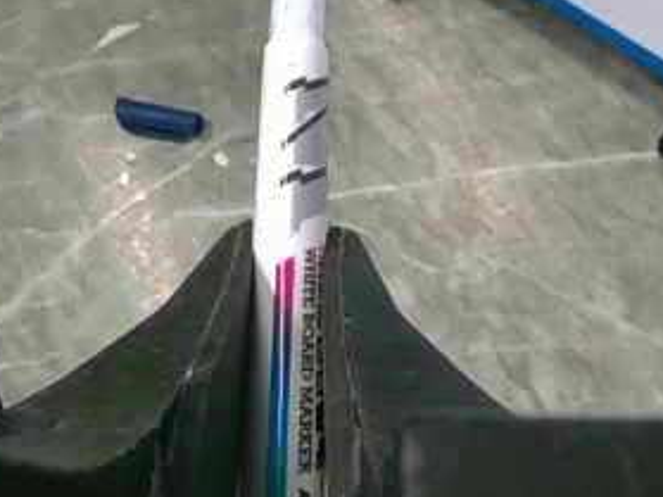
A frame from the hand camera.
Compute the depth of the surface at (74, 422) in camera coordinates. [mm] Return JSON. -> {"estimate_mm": 79}
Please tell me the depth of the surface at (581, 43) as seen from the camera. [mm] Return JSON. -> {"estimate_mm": 404}
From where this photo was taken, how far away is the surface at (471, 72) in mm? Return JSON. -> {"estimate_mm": 410}
